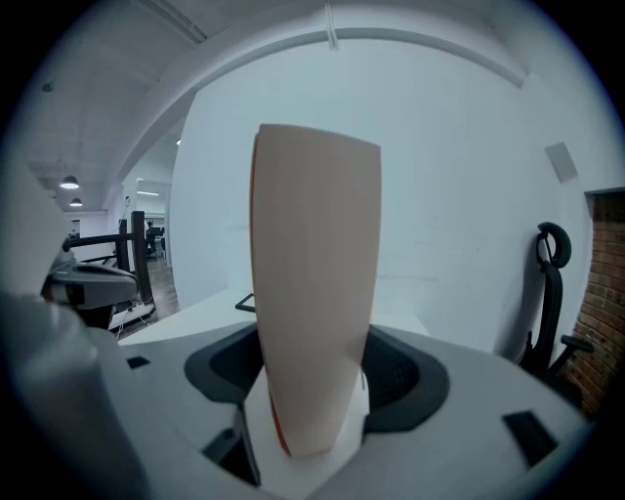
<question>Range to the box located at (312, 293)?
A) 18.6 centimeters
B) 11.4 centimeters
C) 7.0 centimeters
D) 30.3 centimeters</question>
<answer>C)</answer>
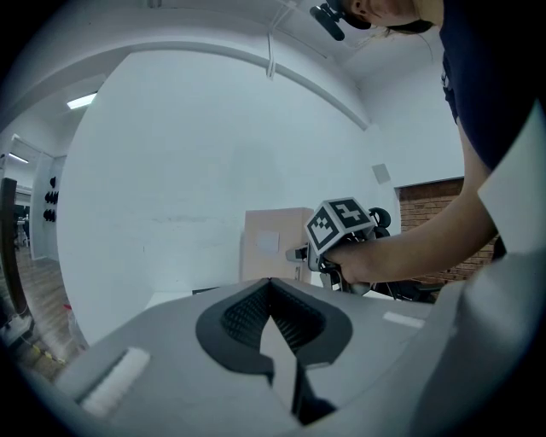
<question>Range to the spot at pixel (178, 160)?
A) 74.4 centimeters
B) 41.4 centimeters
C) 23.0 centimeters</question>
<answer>B)</answer>
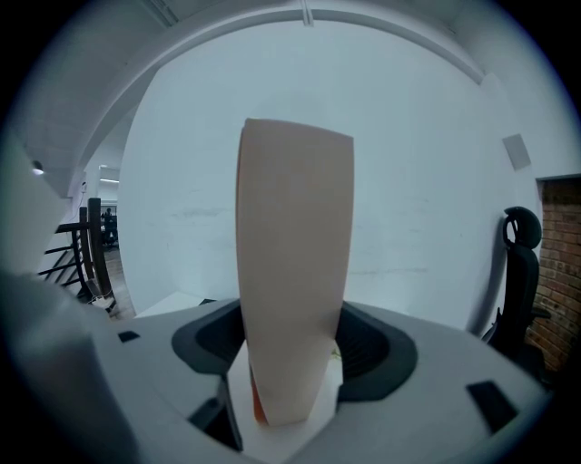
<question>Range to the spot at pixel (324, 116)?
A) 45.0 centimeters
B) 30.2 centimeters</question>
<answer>B)</answer>
